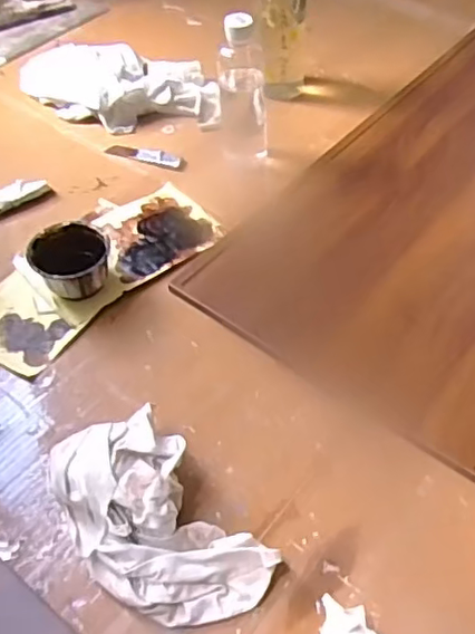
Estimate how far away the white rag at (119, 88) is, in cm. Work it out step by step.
Opposite edges: (20, 88), (219, 89)
Real span ≈ 28.5 cm
Apparent span = √((219 - 20)² + (89 - 88)²) = 199 px
Focal length ≈ 660 px
Depth = focal length × real span / apparent span = 660 × 28.5 / 199 = 94.5 cm
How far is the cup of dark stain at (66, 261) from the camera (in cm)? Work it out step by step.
Opposite edges: (24, 256), (108, 256)
Real span ≈ 9.0 cm
Apparent span = 108 - 24 = 84 px
Depth = focal length × real span / apparent span = 660 × 9.0 / 84 = 70.7 cm
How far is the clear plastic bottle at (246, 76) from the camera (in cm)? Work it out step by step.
Opposite edges: (236, 11), (246, 157)
Real span ≈ 18.0 cm
Apparent span = √((246 - 236)² + (157 - 11)²) = 146 px
Depth = focal length × real span / apparent span = 660 × 18.0 / 146 = 81.4 cm
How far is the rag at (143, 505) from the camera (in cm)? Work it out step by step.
Opposite edges: (74, 433), (231, 618)
Real span ≈ 19.6 cm
Apparent span = √((231 - 74)² + (618 - 433)²) = 243 px
Depth = focal length × real span / apparent span = 660 × 19.6 / 243 = 53.2 cm
